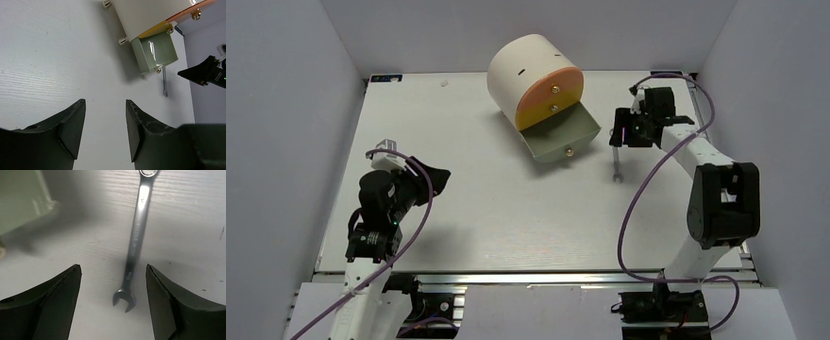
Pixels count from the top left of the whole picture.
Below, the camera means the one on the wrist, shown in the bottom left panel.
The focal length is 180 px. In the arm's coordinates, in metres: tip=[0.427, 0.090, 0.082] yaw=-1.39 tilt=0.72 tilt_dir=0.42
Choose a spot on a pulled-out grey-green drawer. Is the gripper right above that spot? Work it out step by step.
Pulled-out grey-green drawer: pixel (5, 195)
Going straight down, the gripper lands at: (127, 250)
Gap right in the image ~ -0.170 m
Gap up in the image ~ 0.068 m
Image right, in the arm's axes = (cos(yaw), sin(yaw)) = (cos(-1.39), sin(-1.39)) = (0.180, -0.984)
Image up, in the arm's axes = (-sin(yaw), cos(yaw)) = (0.984, 0.180)
Move = gap right * image right + gap up * image up = -0.170 * (0.180, -0.984) + 0.068 * (0.984, 0.180) = (0.036, 0.180) m
Target = tip + move = (0.427, 0.090) + (0.036, 0.180) = (0.463, 0.270) m
Distance to move = sqrt(0.036**2 + 0.180**2) = 0.184 m
Lined up (within 0.02 m)? 0.184 >= 0.02, so no
